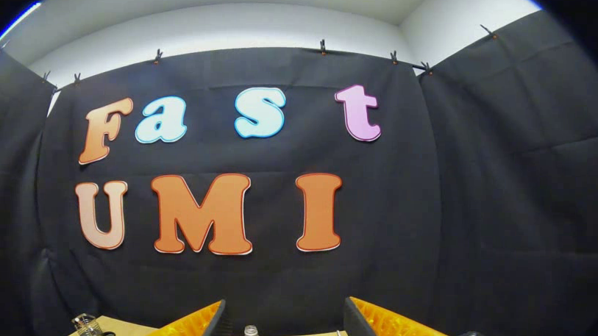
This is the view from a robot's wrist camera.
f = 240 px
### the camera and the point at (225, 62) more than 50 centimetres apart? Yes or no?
Yes.

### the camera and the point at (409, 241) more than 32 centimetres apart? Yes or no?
Yes.

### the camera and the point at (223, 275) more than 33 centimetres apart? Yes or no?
Yes.

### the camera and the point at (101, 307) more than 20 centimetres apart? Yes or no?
Yes.

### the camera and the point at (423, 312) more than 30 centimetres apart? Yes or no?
Yes.

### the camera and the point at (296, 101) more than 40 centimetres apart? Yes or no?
Yes.

